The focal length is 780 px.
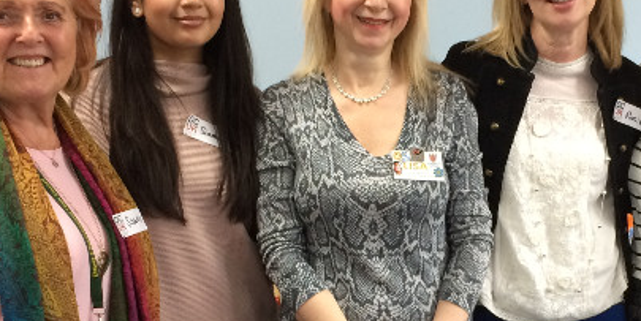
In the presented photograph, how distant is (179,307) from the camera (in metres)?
1.78

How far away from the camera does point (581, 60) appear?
184cm

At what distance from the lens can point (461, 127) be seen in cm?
173

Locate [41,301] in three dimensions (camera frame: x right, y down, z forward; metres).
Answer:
(-0.43, 0.22, 1.29)

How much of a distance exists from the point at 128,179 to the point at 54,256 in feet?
1.32

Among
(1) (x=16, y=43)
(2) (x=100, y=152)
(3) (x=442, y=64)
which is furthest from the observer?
(3) (x=442, y=64)

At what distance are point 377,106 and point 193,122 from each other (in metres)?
0.40

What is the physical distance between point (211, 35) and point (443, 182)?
2.01 ft

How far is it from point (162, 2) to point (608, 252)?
3.78 feet

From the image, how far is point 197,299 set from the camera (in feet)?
5.84

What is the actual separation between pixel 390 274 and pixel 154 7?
2.49ft

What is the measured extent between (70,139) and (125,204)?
6.2 inches

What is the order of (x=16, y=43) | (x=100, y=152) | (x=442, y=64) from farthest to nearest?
(x=442, y=64) → (x=100, y=152) → (x=16, y=43)

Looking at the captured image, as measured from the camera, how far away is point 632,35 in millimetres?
2967

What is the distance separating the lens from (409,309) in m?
1.61

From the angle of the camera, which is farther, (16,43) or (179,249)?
(179,249)

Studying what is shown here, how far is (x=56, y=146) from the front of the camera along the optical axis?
1514 mm

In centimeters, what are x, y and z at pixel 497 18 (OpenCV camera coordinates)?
(44, -36, 193)

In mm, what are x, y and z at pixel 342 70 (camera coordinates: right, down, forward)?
(52, -201, 1765)

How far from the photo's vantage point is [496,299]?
1766 millimetres

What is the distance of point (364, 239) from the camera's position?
5.29ft

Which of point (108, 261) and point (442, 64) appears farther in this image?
point (442, 64)

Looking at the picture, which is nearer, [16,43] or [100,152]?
[16,43]
